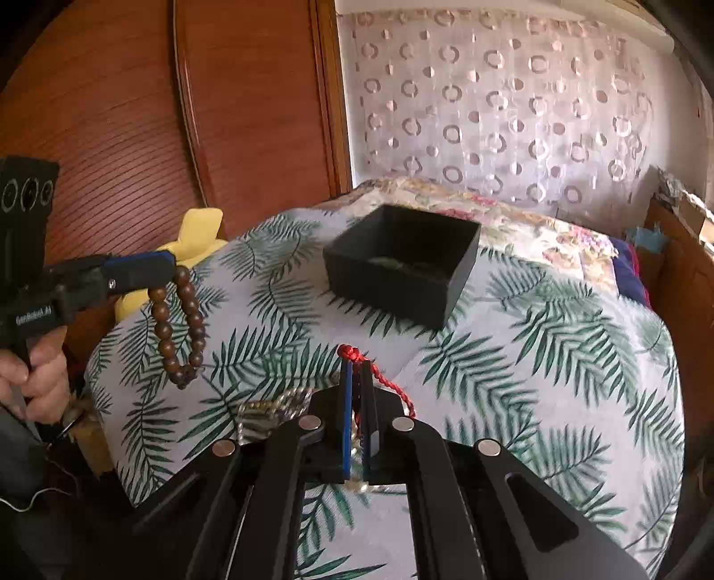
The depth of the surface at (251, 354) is 9.5 in.
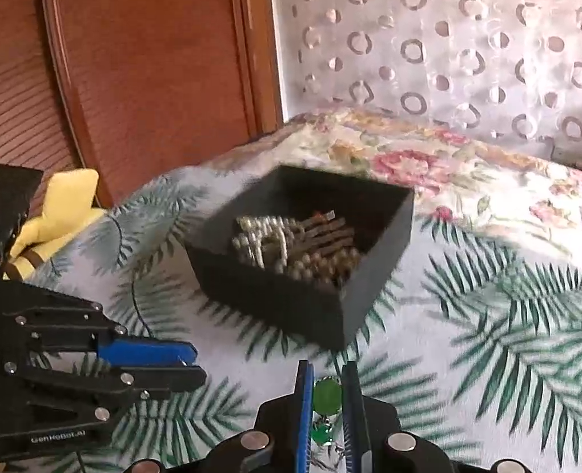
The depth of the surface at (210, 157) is 49.4 in.
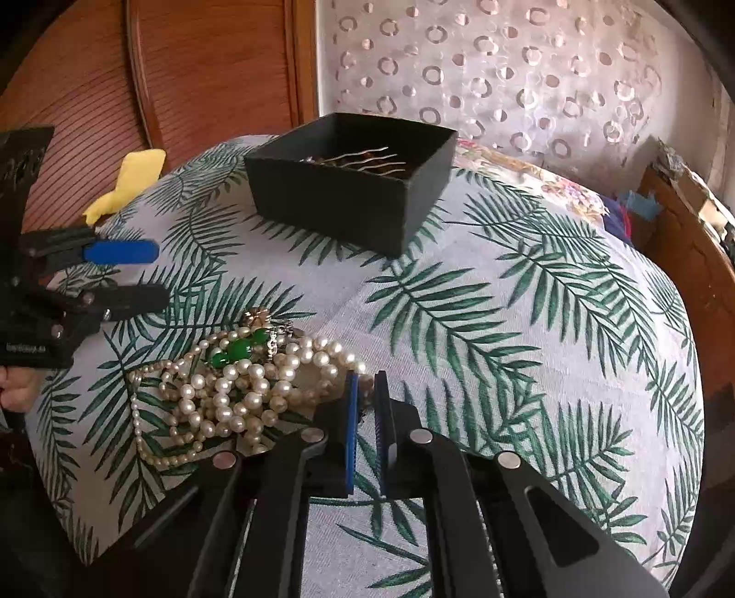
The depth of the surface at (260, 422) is 4.5 in.
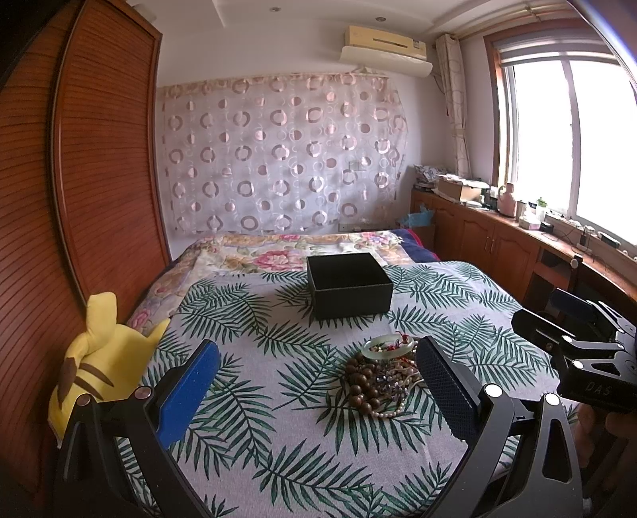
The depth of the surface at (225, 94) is 63.1 in.
